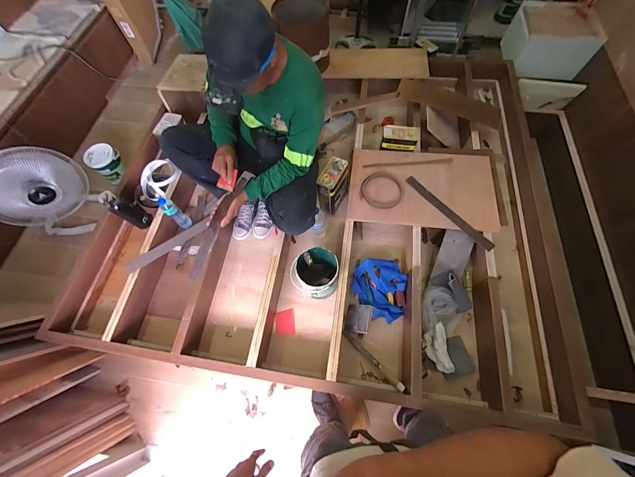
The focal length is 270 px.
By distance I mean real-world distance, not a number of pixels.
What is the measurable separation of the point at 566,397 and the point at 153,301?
5.555ft

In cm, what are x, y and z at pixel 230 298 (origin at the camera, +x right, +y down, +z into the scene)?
(-40.5, 27.5, 123.7)

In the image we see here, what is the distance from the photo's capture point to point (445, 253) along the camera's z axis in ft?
3.789

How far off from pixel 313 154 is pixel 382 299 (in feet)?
2.170

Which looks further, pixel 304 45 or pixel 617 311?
pixel 304 45

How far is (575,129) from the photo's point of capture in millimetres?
1424

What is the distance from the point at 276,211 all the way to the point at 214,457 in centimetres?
112.1

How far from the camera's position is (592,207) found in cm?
130.1

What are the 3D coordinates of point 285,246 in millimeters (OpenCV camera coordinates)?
(-152, 38, 1269)

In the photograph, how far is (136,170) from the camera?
57.40 inches

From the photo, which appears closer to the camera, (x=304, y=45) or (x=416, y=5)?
(x=304, y=45)

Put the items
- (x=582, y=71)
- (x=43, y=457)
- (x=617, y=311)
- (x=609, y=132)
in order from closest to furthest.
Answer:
(x=43, y=457), (x=617, y=311), (x=609, y=132), (x=582, y=71)

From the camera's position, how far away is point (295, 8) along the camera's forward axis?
4.356ft

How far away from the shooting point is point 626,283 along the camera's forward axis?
110.7cm

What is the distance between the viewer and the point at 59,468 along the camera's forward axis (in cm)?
91.2

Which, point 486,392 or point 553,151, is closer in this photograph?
point 486,392

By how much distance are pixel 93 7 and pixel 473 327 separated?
311.3 cm

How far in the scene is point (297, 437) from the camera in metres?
1.182

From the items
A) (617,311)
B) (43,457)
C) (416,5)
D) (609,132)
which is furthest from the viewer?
(416,5)

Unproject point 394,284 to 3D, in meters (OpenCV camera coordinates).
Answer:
(0.333, 0.201, 1.155)

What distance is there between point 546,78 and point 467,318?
145.9 cm

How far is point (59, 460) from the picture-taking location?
929 millimetres

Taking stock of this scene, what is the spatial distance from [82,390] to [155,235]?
2.628 feet
